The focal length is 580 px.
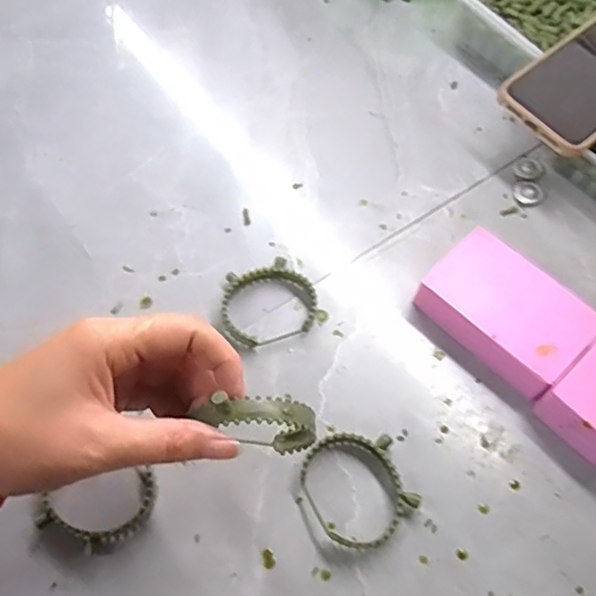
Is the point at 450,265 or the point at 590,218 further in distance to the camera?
the point at 590,218

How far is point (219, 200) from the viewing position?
46.4 cm

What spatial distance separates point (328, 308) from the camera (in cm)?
42.0

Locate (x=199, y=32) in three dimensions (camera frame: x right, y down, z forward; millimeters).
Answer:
(-95, -255, 561)

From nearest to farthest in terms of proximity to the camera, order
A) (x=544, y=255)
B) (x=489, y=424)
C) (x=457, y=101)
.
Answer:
(x=489, y=424) < (x=544, y=255) < (x=457, y=101)

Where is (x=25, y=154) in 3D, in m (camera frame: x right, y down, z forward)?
(-0.228, -0.120, 0.485)

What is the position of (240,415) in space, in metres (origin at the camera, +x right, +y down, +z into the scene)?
(-0.027, 0.055, 0.272)

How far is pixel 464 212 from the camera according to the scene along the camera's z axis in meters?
0.47

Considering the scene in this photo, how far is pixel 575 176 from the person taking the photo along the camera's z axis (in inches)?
18.66

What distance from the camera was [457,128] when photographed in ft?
1.69

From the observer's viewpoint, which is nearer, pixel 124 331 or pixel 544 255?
pixel 124 331

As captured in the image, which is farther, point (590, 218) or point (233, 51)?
point (233, 51)

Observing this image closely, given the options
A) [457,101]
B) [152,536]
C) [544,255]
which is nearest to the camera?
[152,536]

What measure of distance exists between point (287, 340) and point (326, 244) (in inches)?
3.54

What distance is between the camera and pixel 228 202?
0.46 m

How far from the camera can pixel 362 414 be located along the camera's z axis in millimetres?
381

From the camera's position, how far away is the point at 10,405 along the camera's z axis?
24.3 centimetres

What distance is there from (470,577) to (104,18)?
1.849ft

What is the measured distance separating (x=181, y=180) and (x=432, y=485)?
0.988 feet

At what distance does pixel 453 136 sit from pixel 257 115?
173 millimetres

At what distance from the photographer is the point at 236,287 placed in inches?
16.34

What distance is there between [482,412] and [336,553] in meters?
0.13

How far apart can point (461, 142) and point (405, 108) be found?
0.06 meters
